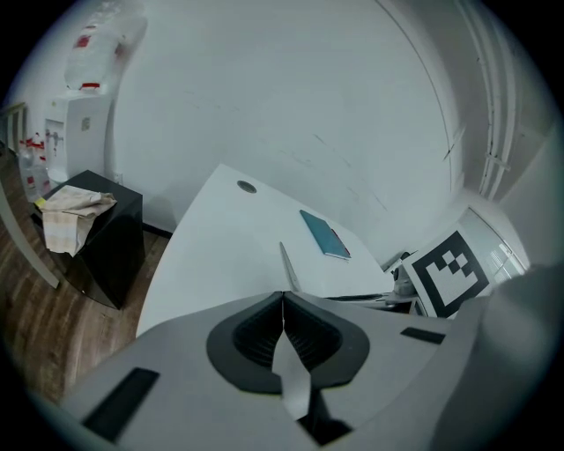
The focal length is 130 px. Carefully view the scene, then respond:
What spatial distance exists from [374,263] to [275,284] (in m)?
0.693

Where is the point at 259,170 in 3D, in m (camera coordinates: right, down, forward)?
(-0.117, -0.298, 0.674)

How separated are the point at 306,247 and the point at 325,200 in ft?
2.080

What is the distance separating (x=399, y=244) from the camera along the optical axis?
155.9 centimetres

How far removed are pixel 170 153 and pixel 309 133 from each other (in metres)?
0.720

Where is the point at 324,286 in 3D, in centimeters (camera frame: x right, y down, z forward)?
(9.0, 12.7, 25.7)

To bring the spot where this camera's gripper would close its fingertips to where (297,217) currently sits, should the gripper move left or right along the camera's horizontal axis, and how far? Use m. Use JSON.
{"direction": "right", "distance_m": 0.047}

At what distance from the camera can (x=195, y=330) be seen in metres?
0.046

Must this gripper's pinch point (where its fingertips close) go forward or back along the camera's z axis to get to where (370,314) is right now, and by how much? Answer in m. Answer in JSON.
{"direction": "back", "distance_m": 0.051}

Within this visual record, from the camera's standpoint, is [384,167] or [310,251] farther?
[384,167]

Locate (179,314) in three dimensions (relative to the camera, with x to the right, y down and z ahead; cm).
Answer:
(-10.0, 8.6, 9.7)

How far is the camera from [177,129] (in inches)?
17.85

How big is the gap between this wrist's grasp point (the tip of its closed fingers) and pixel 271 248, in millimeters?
148

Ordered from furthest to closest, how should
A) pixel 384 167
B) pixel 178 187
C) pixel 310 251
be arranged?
pixel 384 167 > pixel 178 187 > pixel 310 251

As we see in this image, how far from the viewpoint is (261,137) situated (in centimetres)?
57.4

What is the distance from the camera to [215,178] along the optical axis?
33.5cm

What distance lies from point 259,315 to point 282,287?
0.445 ft

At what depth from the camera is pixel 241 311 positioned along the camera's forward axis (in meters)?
0.072

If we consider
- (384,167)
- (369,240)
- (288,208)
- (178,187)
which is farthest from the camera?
(369,240)

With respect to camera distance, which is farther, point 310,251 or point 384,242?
point 384,242

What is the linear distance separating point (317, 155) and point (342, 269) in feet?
2.015

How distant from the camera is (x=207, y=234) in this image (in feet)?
0.629

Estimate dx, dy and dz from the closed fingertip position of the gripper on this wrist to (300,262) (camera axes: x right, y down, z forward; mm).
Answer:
(31, 24, 162)

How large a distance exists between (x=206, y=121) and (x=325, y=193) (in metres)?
0.781

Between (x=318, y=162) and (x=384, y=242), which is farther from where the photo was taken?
(x=384, y=242)

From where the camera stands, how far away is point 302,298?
0.094 m

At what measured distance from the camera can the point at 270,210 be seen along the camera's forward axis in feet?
1.241
